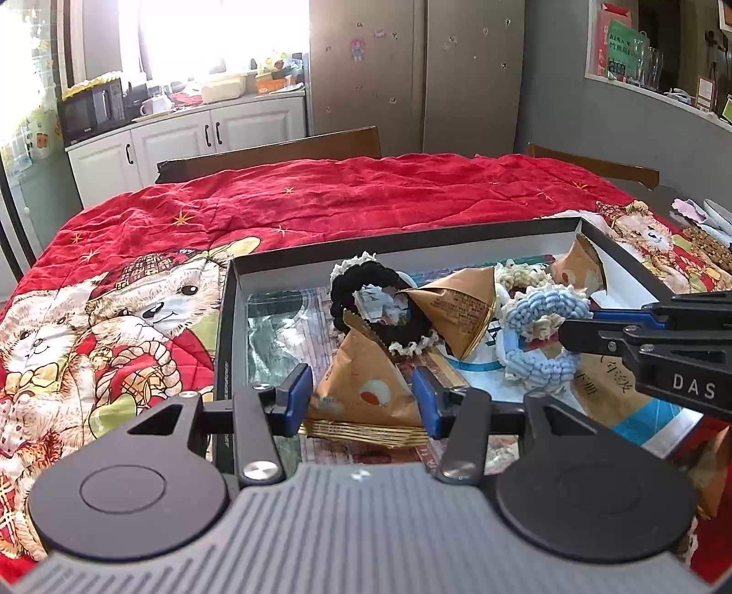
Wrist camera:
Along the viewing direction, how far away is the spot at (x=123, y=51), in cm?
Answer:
Approximately 124.5 cm
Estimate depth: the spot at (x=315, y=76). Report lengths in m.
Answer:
Approximately 1.069 m
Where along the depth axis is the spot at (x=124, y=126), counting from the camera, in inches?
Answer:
Approximately 49.6 in
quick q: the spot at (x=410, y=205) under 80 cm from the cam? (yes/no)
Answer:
Yes
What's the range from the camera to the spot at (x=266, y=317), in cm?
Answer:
Approximately 21.7 cm
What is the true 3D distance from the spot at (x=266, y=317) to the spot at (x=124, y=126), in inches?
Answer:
Approximately 69.3 in
